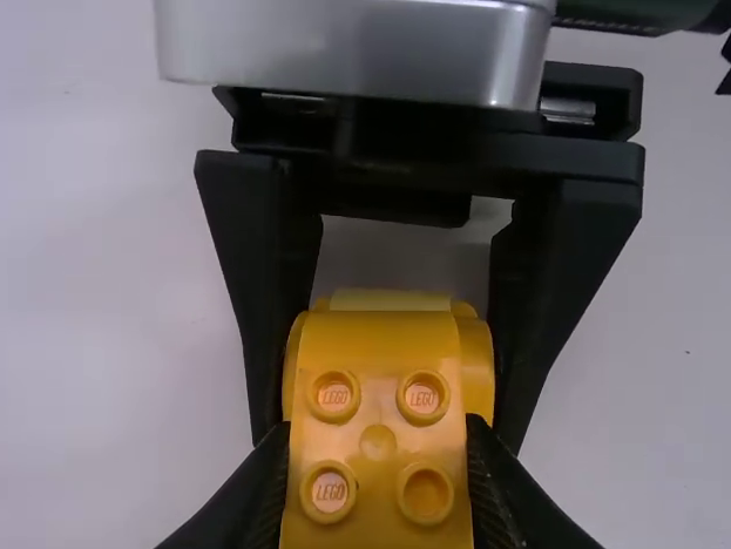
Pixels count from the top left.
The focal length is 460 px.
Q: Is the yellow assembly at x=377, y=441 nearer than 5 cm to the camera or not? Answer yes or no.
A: No
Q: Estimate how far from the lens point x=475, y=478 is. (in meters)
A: Close to 0.073 m.
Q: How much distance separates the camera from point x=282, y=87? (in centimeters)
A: 6.3 cm or so.
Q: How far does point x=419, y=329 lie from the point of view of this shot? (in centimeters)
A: 9.3 cm.
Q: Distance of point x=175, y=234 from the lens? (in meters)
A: 0.181 m from the camera.
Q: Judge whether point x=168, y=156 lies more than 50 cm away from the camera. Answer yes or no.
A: No
